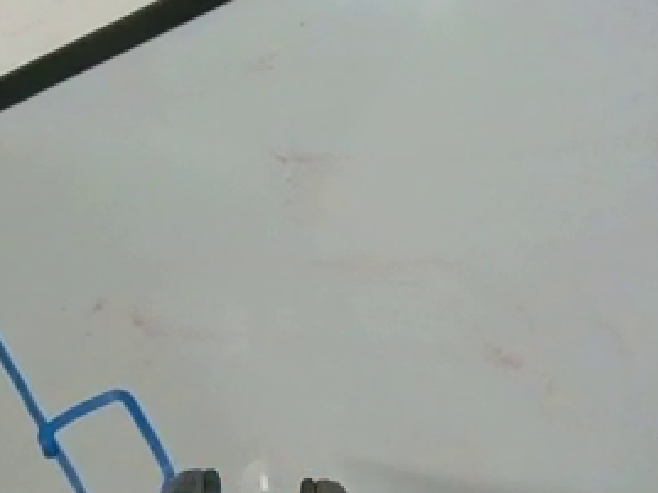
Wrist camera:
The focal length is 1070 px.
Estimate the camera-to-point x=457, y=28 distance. 20.7 centimetres
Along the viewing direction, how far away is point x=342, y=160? 20.8 centimetres
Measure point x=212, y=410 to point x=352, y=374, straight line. 2.9 centimetres
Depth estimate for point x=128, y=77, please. 20.2 centimetres
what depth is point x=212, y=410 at 21.3 centimetres
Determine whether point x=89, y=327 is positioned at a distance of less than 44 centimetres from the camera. yes
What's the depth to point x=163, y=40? 20.2 centimetres
